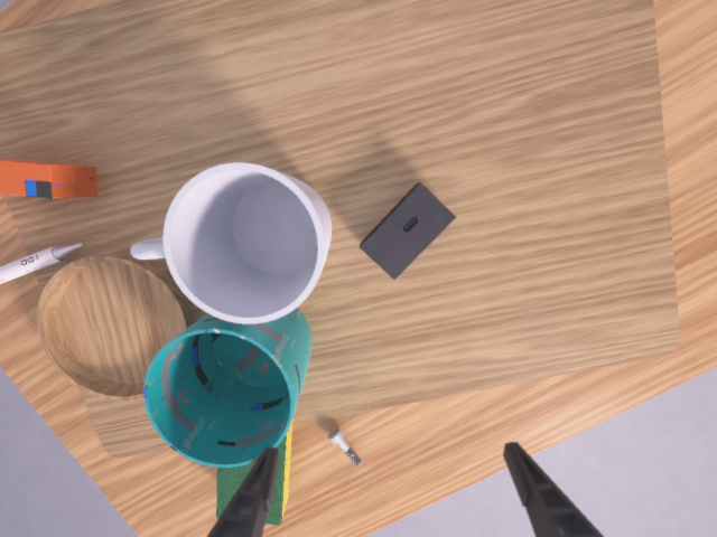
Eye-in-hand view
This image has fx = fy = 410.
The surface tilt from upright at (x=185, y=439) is 0 degrees.
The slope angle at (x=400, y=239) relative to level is 0 degrees.
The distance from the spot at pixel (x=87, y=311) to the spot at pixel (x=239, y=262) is 15 cm.
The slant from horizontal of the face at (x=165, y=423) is 90 degrees.
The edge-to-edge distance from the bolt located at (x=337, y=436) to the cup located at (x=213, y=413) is 6 cm.
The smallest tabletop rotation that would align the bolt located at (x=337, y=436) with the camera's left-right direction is 54 degrees.
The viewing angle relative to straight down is 12 degrees.
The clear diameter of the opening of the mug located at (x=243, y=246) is 9 cm.
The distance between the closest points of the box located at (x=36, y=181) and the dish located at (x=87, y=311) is 5 cm.
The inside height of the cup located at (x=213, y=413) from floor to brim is 10 cm.
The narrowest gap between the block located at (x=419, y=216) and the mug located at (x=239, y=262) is 2 cm.
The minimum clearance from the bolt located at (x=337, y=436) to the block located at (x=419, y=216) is 15 cm.
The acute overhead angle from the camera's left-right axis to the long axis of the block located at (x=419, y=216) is 47 degrees.
